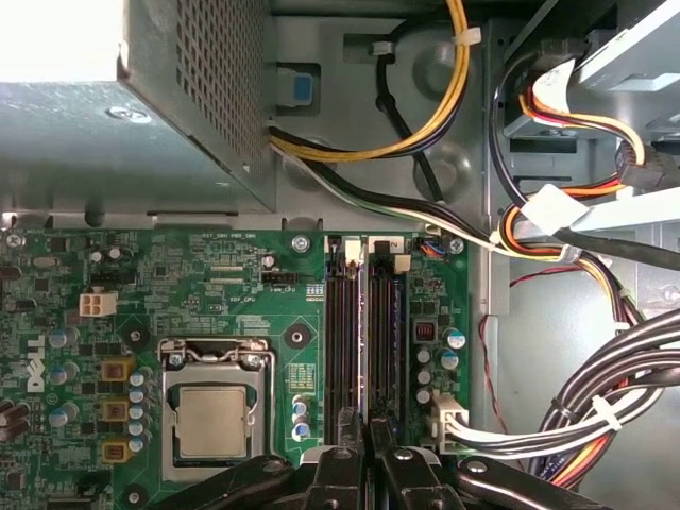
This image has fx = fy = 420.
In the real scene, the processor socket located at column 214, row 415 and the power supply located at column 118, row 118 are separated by 0.154 m, point to point.
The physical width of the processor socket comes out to 0.032 m.
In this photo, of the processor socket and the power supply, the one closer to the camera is the power supply.
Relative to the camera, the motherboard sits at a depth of 0.197 m.
